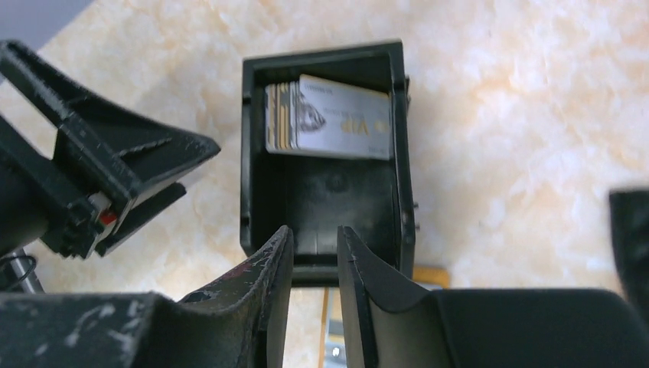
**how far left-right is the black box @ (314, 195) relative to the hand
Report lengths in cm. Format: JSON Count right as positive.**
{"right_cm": -0.6}

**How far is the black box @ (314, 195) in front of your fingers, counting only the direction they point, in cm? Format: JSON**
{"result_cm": 11.1}

